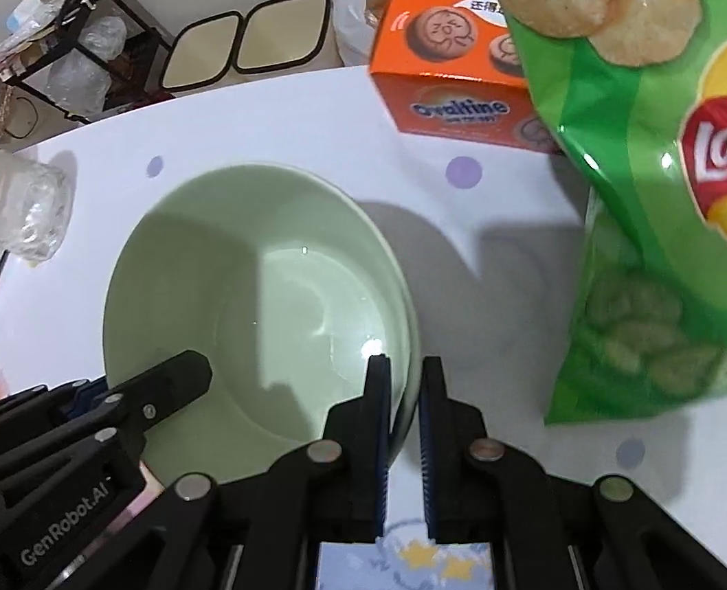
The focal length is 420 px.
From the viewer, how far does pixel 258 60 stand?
78.9cm

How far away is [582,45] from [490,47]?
0.216 feet

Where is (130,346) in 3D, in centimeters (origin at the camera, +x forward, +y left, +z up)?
(14.5, 9.0, -2.1)

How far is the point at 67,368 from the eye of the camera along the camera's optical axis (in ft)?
0.82

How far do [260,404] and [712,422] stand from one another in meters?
0.20

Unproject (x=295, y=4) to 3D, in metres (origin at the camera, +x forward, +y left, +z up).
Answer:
(0.767, 0.165, 0.635)

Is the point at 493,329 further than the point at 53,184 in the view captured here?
No

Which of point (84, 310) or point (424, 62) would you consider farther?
point (84, 310)

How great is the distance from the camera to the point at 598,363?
11.9 centimetres

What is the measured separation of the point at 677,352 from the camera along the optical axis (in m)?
0.10

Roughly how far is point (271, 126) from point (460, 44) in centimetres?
12.0

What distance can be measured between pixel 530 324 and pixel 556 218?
48mm

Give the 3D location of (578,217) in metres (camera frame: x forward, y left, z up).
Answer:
(0.166, -0.094, 0.033)

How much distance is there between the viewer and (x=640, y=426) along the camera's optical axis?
5.91 inches

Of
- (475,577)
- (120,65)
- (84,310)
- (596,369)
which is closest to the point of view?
(596,369)

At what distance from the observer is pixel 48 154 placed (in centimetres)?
28.6

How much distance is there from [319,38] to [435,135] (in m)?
0.72

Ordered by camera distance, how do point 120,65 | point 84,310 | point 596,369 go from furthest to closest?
1. point 120,65
2. point 84,310
3. point 596,369

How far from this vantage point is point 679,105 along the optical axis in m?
0.07

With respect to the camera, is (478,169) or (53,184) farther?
(53,184)

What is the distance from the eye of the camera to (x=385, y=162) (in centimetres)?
19.4

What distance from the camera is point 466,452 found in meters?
0.08

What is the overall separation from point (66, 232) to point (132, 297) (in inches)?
7.49
